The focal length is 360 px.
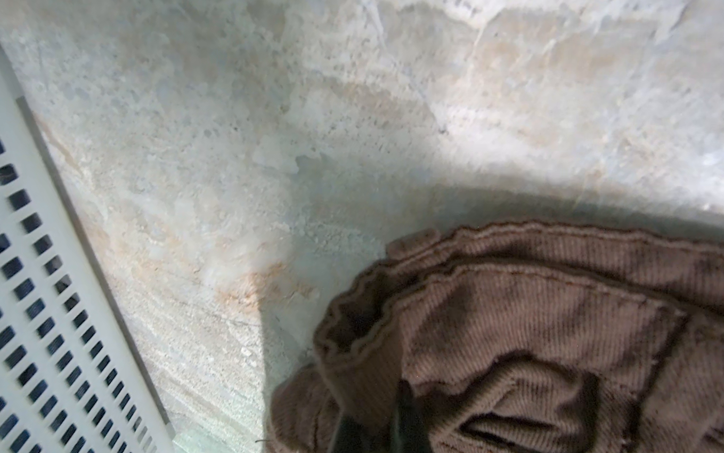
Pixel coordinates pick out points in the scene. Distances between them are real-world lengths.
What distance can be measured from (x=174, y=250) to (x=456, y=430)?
0.449ft

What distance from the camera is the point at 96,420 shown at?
198mm

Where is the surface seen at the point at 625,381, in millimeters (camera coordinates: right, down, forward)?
(77, 42, 105)

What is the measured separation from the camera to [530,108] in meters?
0.082

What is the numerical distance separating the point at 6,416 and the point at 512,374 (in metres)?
0.191

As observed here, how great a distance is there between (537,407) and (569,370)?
0.017 metres

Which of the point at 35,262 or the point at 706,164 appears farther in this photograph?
the point at 35,262

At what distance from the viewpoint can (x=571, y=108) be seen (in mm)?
79

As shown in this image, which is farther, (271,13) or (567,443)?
(567,443)

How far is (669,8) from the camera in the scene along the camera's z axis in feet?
0.209

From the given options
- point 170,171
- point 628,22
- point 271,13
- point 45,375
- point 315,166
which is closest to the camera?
point 628,22

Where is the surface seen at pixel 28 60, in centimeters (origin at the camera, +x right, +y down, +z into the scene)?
(-12.8, -6.1, 13.9)

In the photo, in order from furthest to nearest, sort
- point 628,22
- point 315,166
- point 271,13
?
point 315,166, point 271,13, point 628,22

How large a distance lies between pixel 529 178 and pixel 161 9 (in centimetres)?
11.7

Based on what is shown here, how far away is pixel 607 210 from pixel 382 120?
0.062m

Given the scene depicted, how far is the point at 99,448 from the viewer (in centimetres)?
20.2

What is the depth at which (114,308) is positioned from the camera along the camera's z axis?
218mm

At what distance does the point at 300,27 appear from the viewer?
0.093 metres

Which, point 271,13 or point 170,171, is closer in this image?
point 271,13

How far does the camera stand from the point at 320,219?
0.125 metres

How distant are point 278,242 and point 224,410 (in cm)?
14.7

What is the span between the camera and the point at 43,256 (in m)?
0.160

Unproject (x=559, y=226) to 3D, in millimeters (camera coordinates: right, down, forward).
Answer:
(52, 0, 93)
